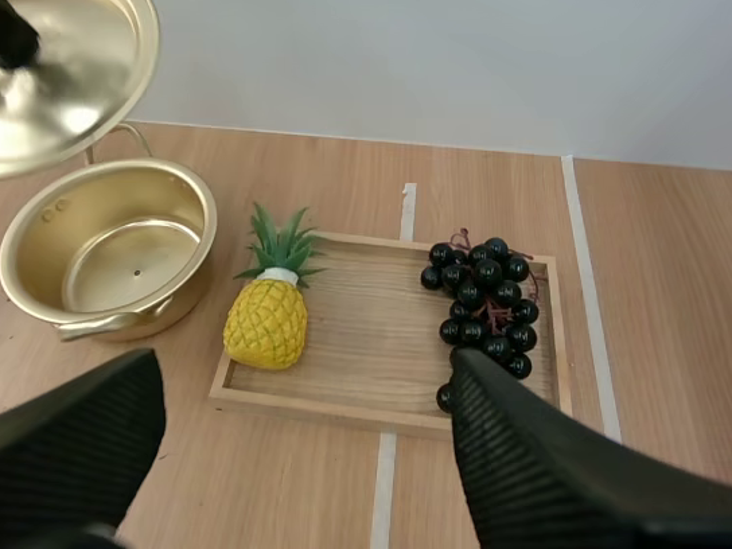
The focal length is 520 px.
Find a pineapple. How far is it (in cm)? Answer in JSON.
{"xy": [268, 319], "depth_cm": 37.0}
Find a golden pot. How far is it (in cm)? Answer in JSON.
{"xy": [102, 253], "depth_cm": 47.2}
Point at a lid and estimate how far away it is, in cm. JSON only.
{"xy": [2, 124], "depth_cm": 30.5}
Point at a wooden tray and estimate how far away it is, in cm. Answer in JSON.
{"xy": [372, 368], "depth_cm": 40.7}
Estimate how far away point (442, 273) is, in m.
0.422
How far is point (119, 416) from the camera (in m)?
0.097
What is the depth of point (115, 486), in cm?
9.5
